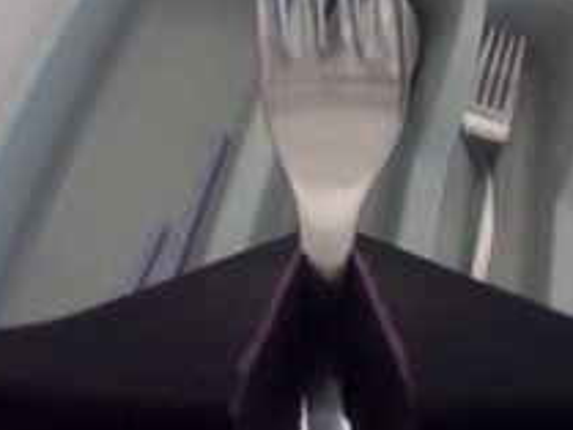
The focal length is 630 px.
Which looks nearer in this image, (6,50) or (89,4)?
(89,4)

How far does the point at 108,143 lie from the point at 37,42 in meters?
0.058

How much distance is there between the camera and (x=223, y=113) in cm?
25.9

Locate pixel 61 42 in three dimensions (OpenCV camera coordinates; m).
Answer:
(-0.081, -0.058, 0.206)

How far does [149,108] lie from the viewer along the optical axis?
0.254m

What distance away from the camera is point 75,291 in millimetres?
223

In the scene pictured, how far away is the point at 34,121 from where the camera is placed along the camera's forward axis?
0.206m

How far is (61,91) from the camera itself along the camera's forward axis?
0.221 m

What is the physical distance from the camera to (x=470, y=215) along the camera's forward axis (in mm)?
259

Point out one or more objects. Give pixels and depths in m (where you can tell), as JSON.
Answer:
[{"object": "drawer organizer", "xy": [75, 89], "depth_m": 0.233}, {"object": "fork", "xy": [324, 31]}]

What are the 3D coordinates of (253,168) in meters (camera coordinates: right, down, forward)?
(-0.010, -0.015, 0.196)

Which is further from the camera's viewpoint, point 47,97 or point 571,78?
point 571,78

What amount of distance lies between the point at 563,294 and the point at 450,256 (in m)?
0.049

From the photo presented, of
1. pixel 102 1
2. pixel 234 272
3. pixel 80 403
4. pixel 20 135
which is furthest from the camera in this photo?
pixel 102 1

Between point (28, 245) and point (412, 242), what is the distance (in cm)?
14.3

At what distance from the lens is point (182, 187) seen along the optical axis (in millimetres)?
245

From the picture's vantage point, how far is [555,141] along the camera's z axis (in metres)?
0.255
